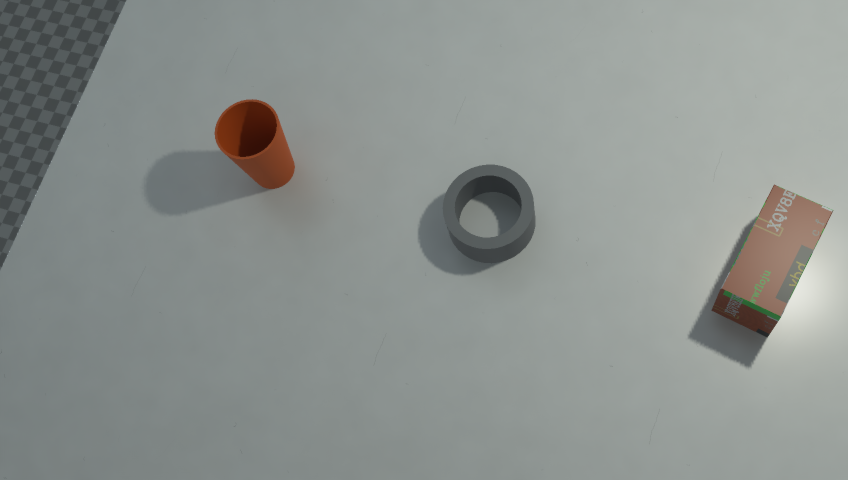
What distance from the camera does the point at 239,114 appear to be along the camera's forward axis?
1177 mm

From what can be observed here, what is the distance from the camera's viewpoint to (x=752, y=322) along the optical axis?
107.4 cm

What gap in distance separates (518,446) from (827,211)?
408 mm

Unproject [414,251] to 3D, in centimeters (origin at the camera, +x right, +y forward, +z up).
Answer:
(-1.1, 118.5, -1.4)

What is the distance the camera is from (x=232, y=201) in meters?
1.242

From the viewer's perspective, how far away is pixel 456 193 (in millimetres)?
1151

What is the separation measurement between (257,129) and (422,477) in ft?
1.488

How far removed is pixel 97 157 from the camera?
1.292 meters

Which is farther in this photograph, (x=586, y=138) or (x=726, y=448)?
(x=586, y=138)

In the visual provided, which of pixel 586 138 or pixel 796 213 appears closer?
pixel 796 213

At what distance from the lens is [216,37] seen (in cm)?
133.2

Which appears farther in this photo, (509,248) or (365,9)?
(365,9)

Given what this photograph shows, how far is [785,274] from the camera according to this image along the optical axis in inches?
40.65

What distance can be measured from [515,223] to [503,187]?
0.065 m

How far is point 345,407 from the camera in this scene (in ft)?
3.709

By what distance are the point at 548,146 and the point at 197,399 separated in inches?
19.98

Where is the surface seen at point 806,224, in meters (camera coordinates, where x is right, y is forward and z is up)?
(0.398, 1.048, 0.016)
